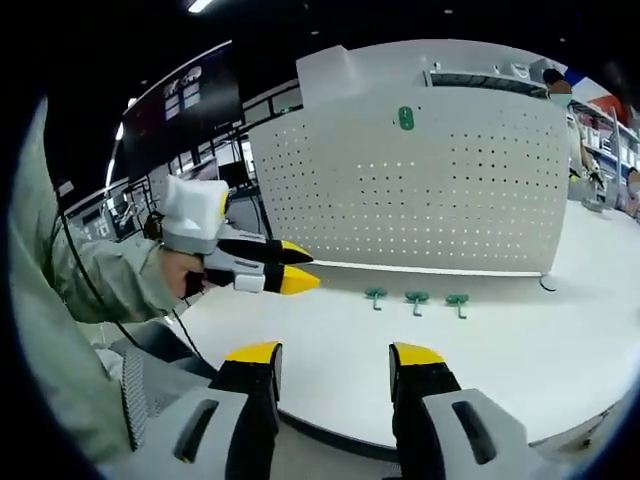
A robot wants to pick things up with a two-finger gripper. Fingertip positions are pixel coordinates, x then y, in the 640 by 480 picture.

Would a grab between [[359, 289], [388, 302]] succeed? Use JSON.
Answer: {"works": true}

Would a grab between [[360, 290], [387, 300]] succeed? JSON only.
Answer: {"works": true}

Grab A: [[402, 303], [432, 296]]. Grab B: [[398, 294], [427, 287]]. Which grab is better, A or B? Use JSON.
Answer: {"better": "A", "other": "misses"}

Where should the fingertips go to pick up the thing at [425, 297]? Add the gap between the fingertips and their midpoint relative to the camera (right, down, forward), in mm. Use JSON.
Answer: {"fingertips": [[399, 299], [434, 301]], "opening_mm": 65, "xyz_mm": [152, 100, 352]}

